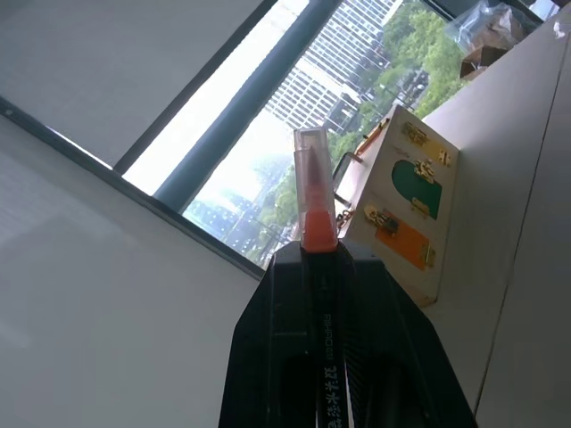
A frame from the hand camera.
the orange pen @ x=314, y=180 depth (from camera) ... 9.5 cm
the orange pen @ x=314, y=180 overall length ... 3.5 cm
